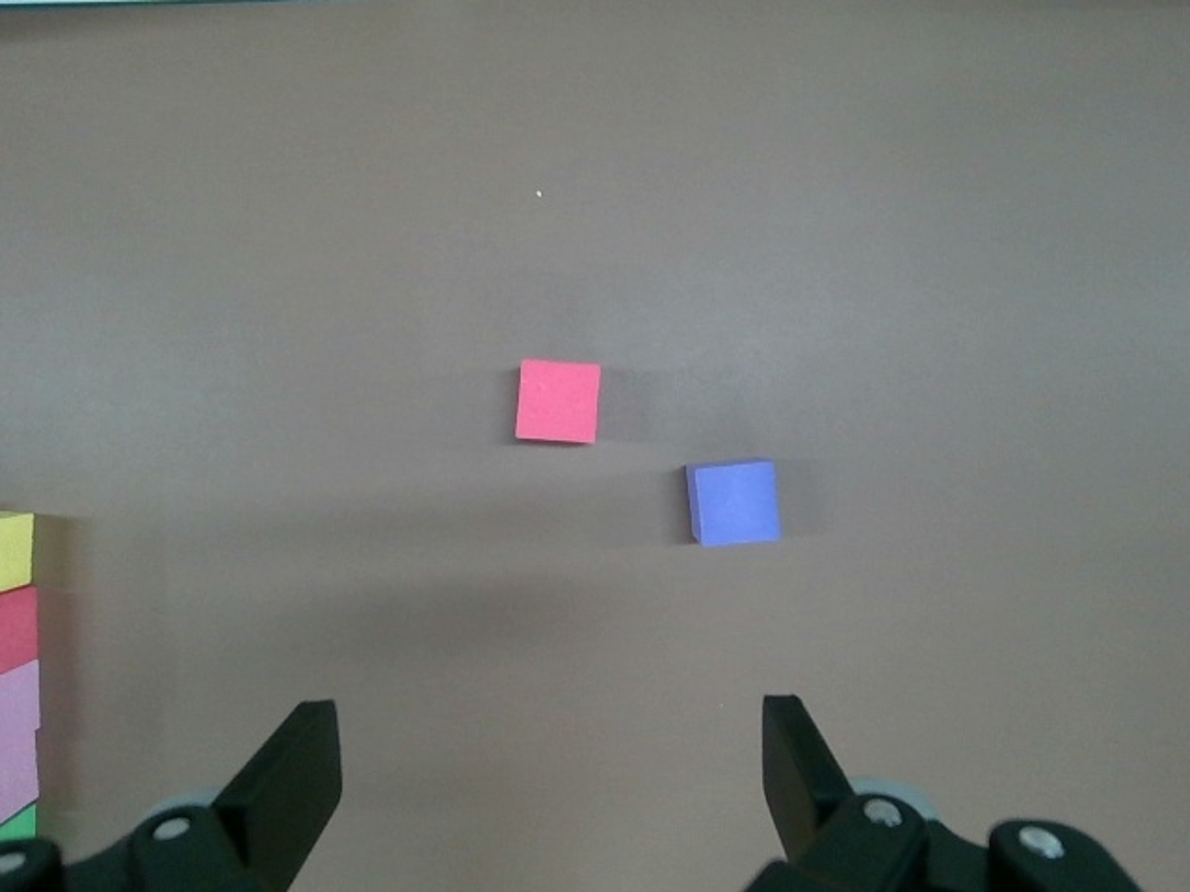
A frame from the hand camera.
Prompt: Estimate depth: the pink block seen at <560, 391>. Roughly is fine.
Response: 0.54 meters

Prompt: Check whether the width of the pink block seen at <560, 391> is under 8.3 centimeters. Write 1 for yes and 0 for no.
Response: 1

